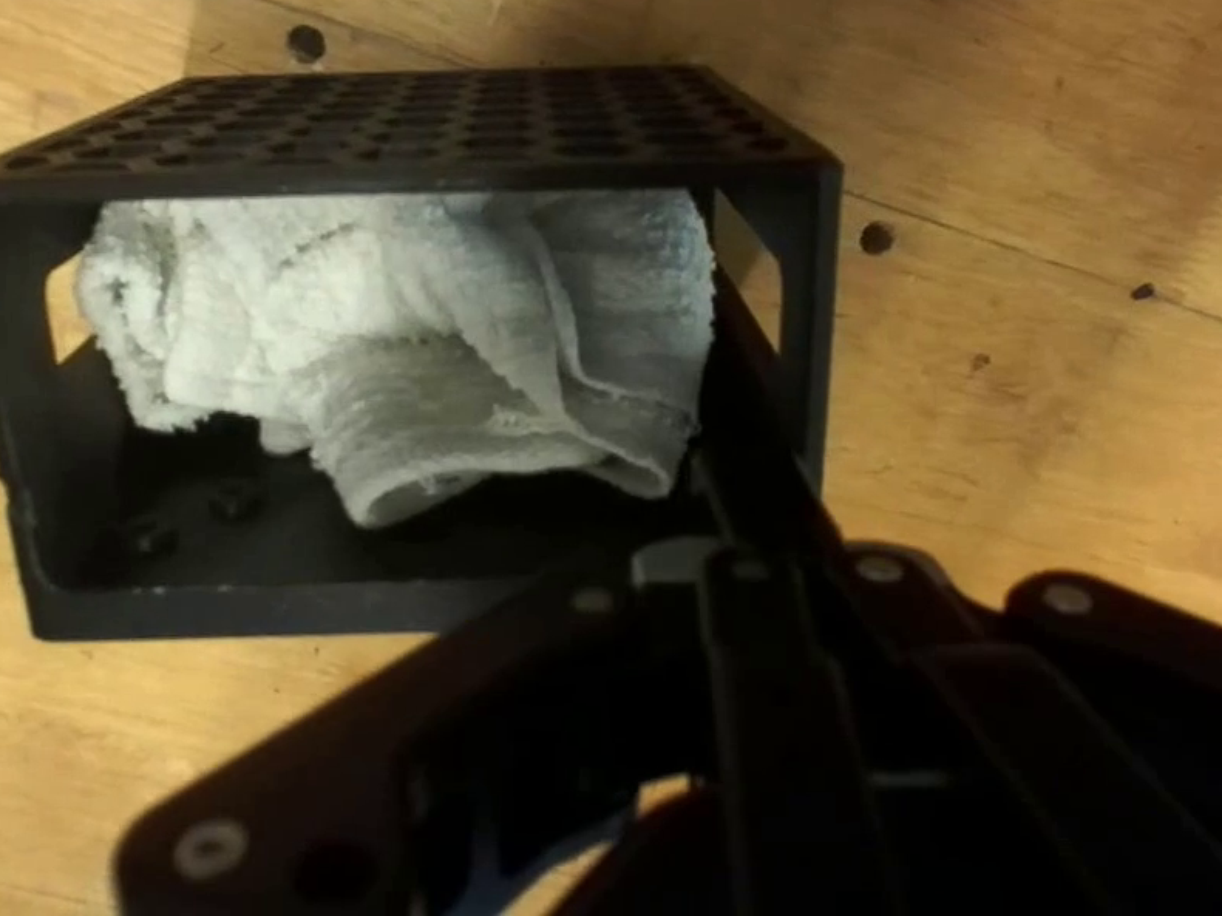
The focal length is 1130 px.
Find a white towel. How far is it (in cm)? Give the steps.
Position in the image: (453, 339)
Opposite edges: (113, 365), (704, 354)
Apparent size = √((704 - 113)² + (365 - 354)²) = 591 px
Physical size ≈ 11.2 cm
Depth = focal length × physical size / apparent size = 1130 × 11.2 / 591 = 21.4 cm
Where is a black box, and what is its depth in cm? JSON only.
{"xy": [186, 535], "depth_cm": 20.2}
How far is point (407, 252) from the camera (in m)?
0.206
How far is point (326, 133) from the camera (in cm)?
19.9
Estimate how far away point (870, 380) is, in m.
0.323
